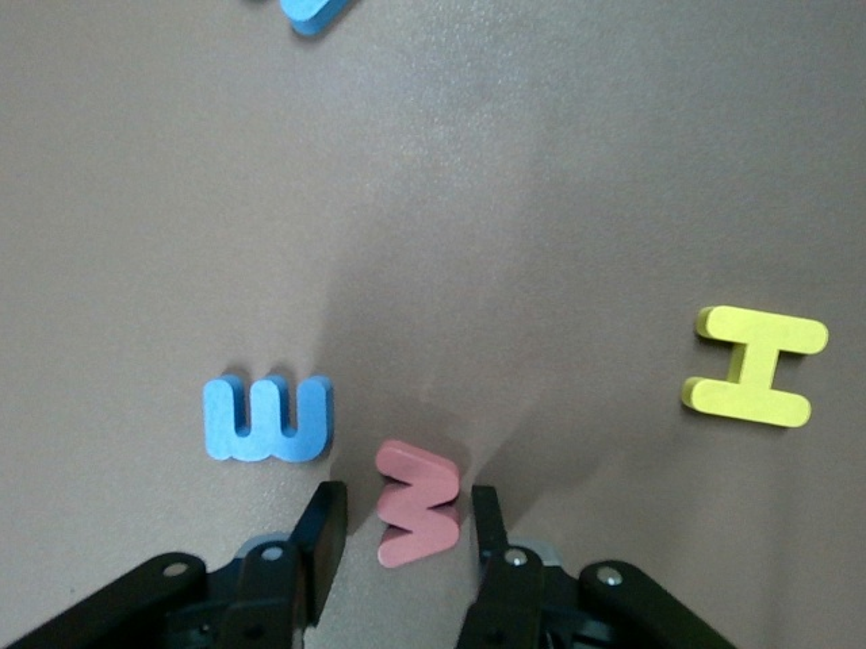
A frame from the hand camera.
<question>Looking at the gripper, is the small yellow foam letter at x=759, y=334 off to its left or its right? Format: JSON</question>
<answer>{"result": "right"}</answer>
